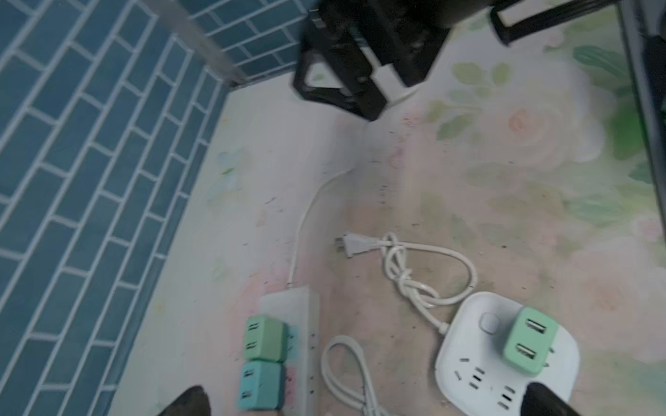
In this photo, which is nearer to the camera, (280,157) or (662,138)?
(662,138)

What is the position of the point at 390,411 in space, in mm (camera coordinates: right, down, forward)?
(60, 193, 316)

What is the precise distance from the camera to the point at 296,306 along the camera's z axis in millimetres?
392

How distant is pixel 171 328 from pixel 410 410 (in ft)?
1.366

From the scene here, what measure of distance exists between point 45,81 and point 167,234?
29.3cm

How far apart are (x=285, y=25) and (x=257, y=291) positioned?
1.666ft

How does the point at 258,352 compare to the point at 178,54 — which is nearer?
the point at 258,352

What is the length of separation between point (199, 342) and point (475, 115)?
19.69 inches

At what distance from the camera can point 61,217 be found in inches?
21.29

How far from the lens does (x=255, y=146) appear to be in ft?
2.087

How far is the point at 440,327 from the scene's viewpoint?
31.6 centimetres

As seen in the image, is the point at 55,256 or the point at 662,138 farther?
the point at 55,256

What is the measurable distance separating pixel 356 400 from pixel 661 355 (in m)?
0.273

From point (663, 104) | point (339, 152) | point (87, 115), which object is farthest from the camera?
point (87, 115)

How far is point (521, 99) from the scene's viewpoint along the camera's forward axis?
14.79 inches

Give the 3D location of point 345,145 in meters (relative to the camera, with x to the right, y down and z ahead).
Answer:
(0.022, -0.091, 0.507)

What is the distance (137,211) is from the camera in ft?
2.087

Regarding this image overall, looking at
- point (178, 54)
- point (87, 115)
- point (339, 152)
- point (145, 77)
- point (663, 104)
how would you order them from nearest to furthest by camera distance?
1. point (663, 104)
2. point (339, 152)
3. point (87, 115)
4. point (145, 77)
5. point (178, 54)

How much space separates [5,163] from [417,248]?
580 mm

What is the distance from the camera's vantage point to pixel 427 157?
0.415 metres

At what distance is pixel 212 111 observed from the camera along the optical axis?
2.573 feet

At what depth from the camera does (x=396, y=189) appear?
42.1 cm

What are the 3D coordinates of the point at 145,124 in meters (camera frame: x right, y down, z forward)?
(-0.357, -0.150, 0.656)
